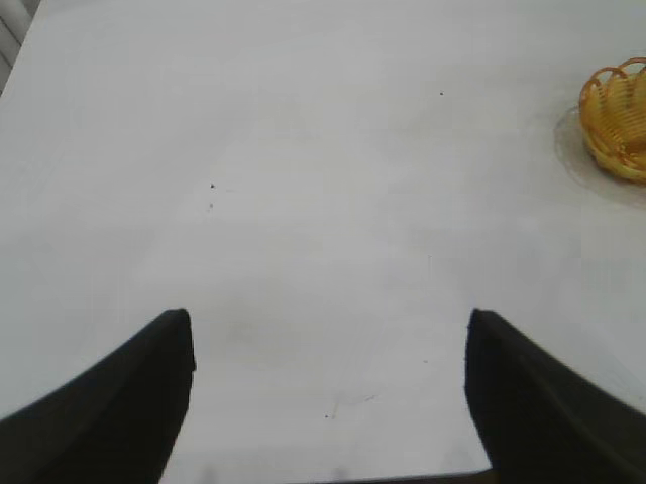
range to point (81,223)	402 mm
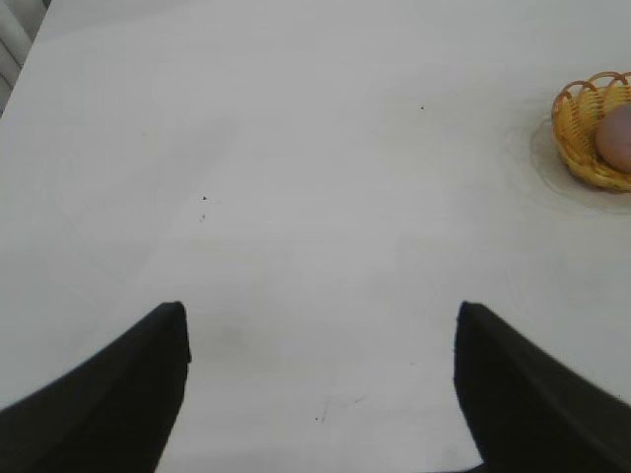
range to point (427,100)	496 mm
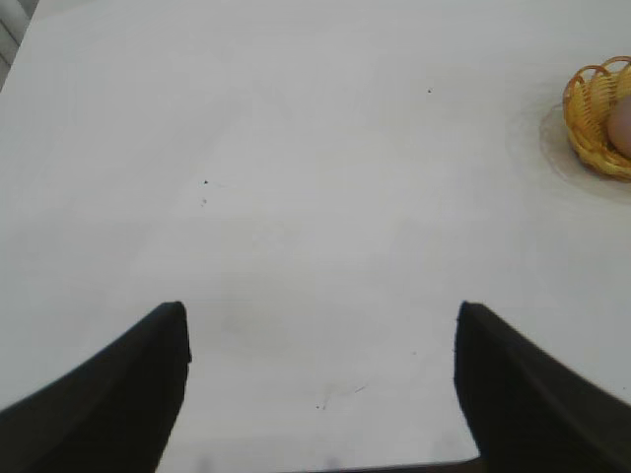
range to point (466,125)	456 mm
